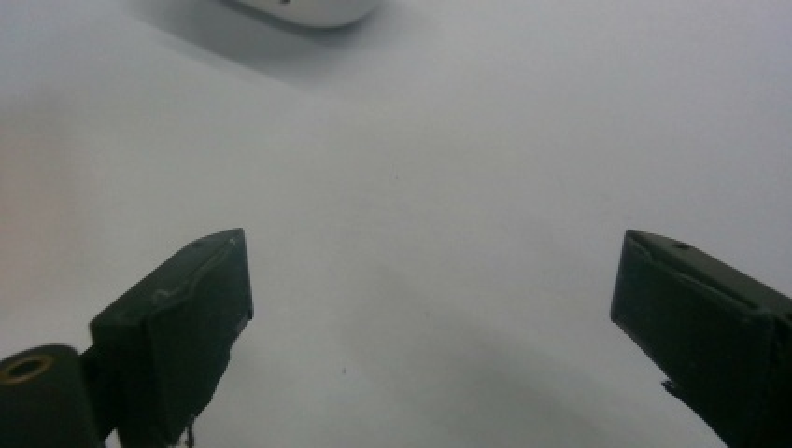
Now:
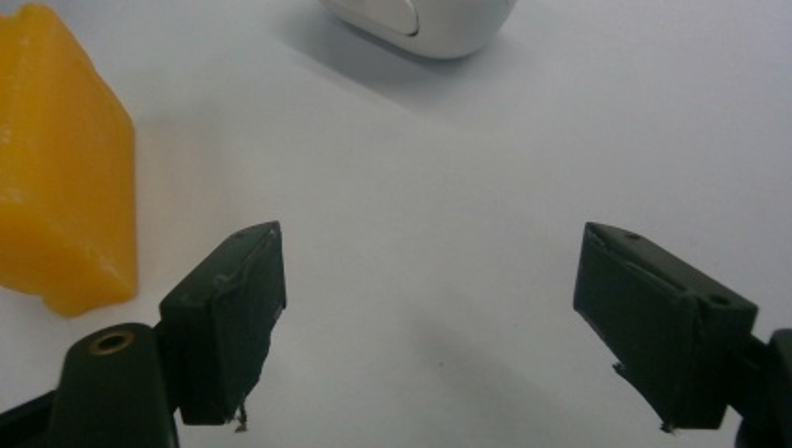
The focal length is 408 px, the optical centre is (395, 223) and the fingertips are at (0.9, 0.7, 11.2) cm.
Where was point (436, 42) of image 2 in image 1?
[314, 8]
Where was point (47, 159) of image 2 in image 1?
out of view
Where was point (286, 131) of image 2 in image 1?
[146, 119]
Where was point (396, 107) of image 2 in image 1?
[278, 84]
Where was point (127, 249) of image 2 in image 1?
out of view
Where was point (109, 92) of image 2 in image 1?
out of view
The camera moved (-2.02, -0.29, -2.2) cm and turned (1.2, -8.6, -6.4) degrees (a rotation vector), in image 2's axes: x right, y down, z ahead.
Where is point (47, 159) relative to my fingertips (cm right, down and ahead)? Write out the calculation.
Same point in image 1: out of view, so can't triangulate
Depth ≈ 13.0 cm
Right of the camera = (x − centre x) × depth ÷ focal length = (47 − 395) × 13.0 ÷ 408 = -11.1 cm
Down from the camera = (y − centre y) × depth ÷ focal length = (159 − 223) × 13.0 ÷ 408 = -2.0 cm
Offset = (right, down, depth) − fingertips = (-11.1, -2.0, 13.0) − (0.9, 0.7, 11.2) = (-12.0, -2.7, 1.8) cm
Would the fingertips close on that exact spot? no
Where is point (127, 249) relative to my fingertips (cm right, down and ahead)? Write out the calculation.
Same point in image 1: out of view, so can't triangulate
Depth ≈ 16.6 cm
Right of the camera = (x − centre x) × depth ÷ focal length = (127 − 395) × 16.6 ÷ 408 = -10.9 cm
Down from the camera = (y − centre y) × depth ÷ focal length = (249 − 223) × 16.6 ÷ 408 = 1.1 cm
Offset = (right, down, depth) − fingertips = (-10.9, 1.1, 16.6) − (0.9, 0.7, 11.2) = (-11.8, 0.4, 5.4) cm
Would the fingertips close on that exact spot? no
